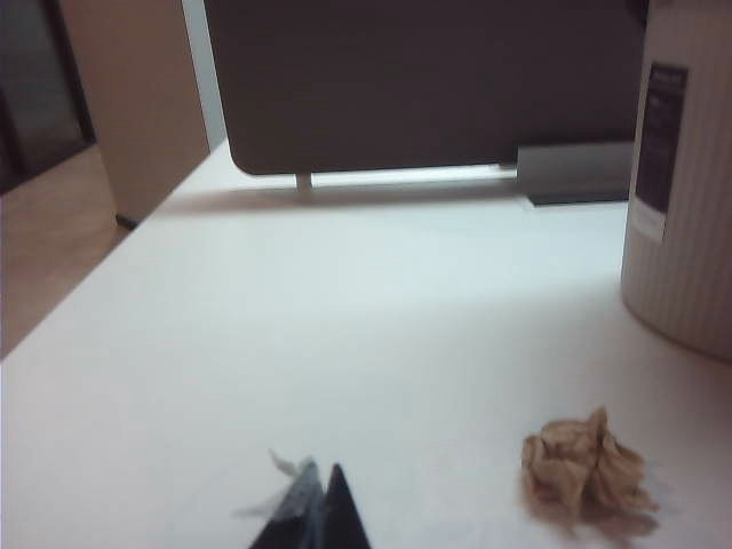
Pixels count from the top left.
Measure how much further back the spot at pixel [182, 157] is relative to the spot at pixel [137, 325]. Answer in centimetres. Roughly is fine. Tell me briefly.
The spot at pixel [182, 157] sits 166 centimeters further back.
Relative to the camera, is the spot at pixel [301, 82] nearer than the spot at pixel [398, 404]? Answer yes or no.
no
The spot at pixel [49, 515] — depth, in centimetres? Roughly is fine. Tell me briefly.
I'd estimate 29 centimeters.
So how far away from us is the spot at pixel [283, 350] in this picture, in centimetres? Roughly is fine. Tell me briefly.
That's 42 centimeters.
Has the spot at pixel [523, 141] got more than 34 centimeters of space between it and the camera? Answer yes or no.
yes
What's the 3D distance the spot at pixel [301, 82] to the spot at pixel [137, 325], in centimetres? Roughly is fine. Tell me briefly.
roughly 42 centimeters
